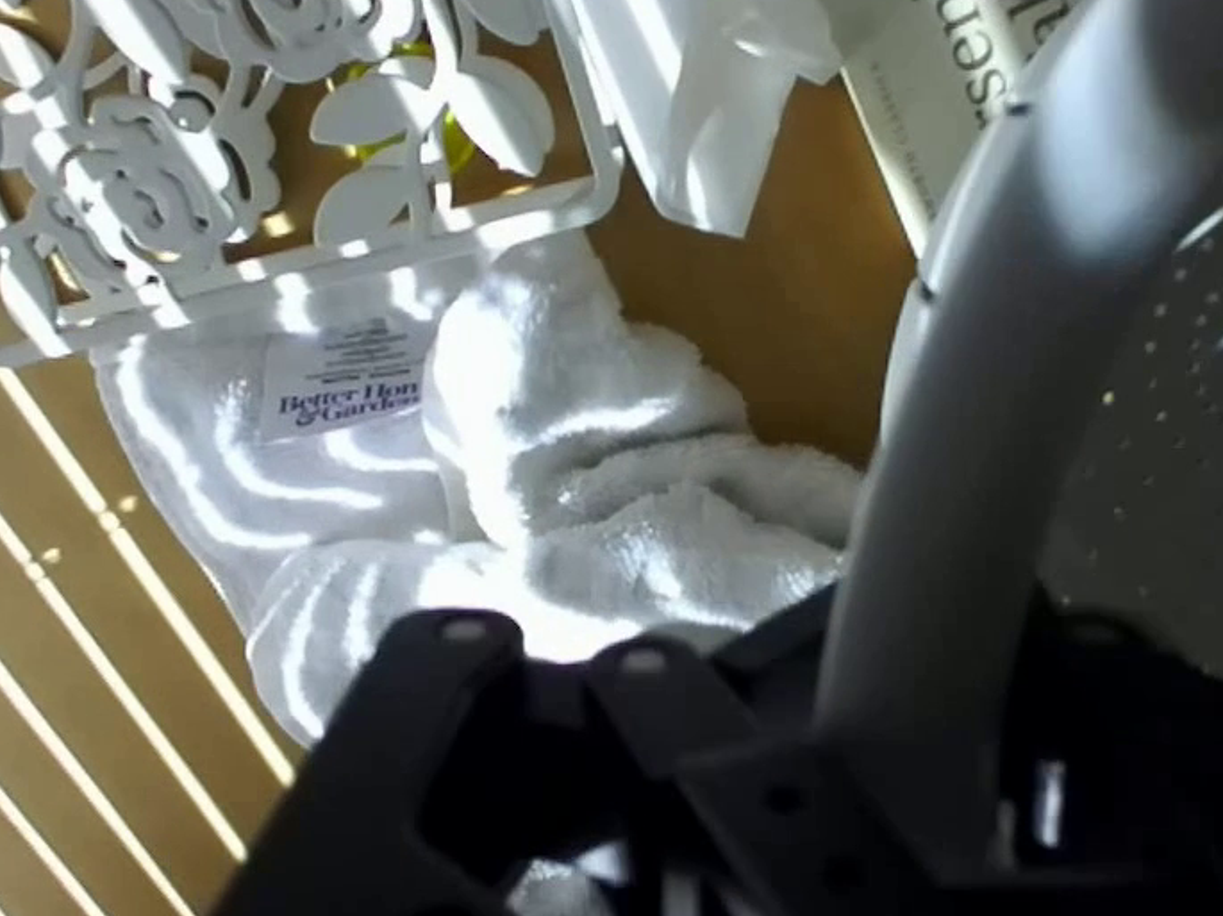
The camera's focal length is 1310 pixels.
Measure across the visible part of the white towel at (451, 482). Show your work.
Physical size ≈ 14.8 cm
Edge pixels: (190, 548), (743, 410)
Size in the image = √((743 − 190)² + (548 − 410)²) = 570 px
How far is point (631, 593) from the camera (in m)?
0.293
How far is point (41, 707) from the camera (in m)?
0.379
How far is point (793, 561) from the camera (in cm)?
31.8
